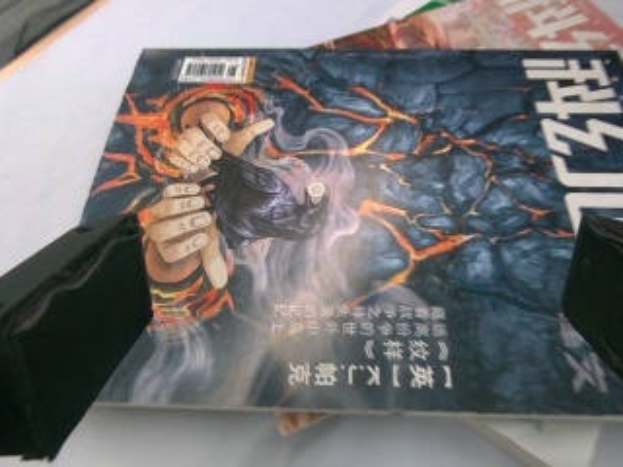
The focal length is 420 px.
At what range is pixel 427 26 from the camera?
0.249 metres

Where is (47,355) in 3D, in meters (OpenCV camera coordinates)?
(-0.038, 0.018, 0.062)

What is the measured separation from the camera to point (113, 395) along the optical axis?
0.151 m

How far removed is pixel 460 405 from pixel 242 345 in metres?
0.079

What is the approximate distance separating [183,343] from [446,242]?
10.9 cm

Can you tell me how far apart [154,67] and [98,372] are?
0.659 feet

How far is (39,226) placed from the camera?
0.224 meters

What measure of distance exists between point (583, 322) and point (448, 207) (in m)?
0.100

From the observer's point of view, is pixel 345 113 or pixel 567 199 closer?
pixel 567 199

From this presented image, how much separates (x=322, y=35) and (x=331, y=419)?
0.784 feet

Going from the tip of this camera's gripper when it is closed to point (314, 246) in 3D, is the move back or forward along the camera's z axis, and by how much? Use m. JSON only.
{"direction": "forward", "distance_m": 0.059}

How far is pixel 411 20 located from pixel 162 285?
0.685 ft

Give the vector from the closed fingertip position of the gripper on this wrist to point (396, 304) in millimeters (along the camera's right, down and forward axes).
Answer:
(18, 19, 45)

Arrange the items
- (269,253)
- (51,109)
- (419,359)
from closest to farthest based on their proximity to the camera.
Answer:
(419,359), (269,253), (51,109)

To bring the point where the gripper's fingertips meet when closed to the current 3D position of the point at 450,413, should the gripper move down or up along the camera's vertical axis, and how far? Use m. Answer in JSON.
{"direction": "down", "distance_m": 0.053}

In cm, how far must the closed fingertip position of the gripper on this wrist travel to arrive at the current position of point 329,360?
5.4

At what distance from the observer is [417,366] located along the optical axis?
0.147 m

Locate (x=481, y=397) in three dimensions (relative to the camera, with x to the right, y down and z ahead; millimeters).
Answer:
(58, 56, 140)

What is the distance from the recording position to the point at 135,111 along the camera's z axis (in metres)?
0.215

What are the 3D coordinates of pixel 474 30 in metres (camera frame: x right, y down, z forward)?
(0.096, -0.120, 0.245)

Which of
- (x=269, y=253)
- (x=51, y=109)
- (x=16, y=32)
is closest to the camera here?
(x=269, y=253)

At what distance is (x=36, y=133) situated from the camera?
0.257 metres

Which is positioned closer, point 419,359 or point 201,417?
point 419,359

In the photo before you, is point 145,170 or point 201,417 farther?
point 145,170

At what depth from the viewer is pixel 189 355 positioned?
0.156 metres

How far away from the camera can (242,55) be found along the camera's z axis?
0.233 meters

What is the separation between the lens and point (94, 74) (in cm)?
28.0
